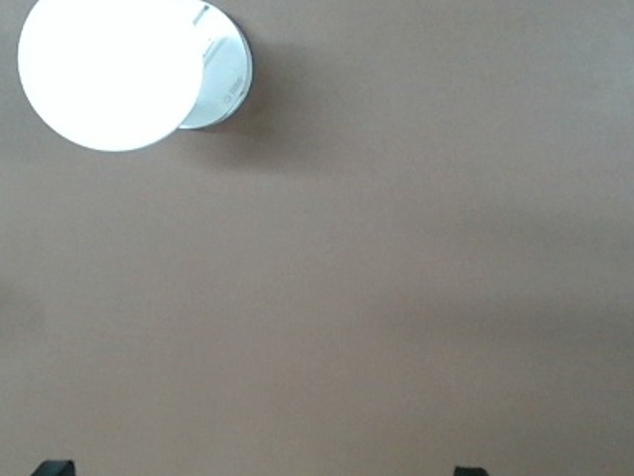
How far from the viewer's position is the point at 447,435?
0.692 meters

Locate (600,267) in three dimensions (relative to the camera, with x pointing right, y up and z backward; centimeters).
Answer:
(28.9, -3.1, -65.4)

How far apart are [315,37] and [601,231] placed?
1.132ft

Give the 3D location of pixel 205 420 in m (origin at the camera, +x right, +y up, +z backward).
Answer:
(-0.124, -0.203, -0.697)

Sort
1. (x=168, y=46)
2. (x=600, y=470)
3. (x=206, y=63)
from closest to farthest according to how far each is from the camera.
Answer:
(x=168, y=46), (x=206, y=63), (x=600, y=470)

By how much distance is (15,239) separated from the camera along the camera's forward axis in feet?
2.188

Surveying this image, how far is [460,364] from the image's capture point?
2.221 feet

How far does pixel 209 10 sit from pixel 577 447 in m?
0.589

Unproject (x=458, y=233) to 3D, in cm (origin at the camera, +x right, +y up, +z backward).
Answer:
(14.3, 0.5, -65.2)

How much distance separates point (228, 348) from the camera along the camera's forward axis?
68.1 cm

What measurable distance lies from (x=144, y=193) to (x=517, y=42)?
1.302ft

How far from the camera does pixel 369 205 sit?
65.0cm

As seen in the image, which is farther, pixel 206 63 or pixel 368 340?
pixel 368 340

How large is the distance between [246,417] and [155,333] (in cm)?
13.6

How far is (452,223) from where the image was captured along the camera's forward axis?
650 mm

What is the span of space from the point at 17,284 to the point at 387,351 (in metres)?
0.403

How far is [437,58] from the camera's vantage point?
62.2 cm

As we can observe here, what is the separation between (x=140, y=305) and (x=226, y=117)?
0.218m

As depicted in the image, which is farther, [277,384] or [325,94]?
[277,384]

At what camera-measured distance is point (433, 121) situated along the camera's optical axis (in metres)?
0.633

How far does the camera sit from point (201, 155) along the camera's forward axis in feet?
2.119

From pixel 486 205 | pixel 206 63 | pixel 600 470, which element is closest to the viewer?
pixel 206 63

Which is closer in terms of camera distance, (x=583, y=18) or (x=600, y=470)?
(x=583, y=18)
